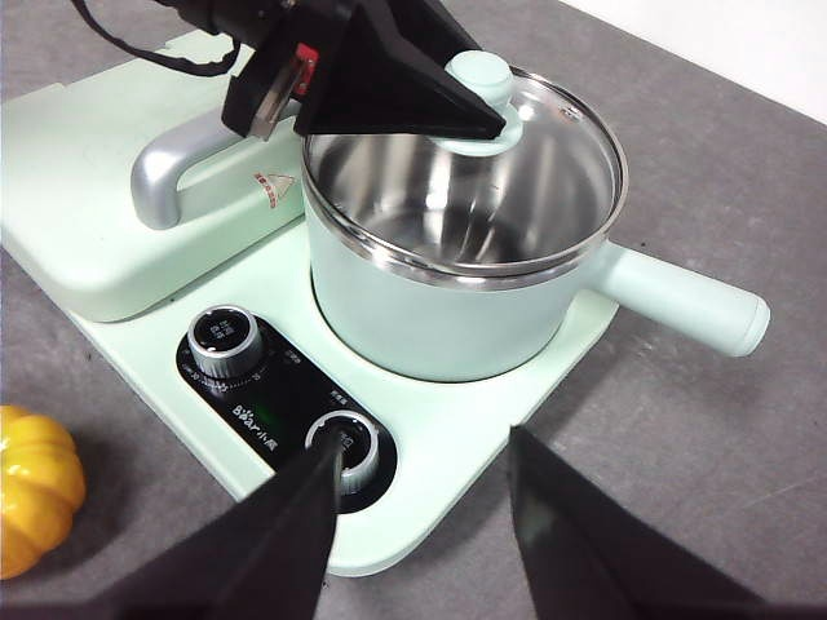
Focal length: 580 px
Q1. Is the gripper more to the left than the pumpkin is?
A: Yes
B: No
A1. B

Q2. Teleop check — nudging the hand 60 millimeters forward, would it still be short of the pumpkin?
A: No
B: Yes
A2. B

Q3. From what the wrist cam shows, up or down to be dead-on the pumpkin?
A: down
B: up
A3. A

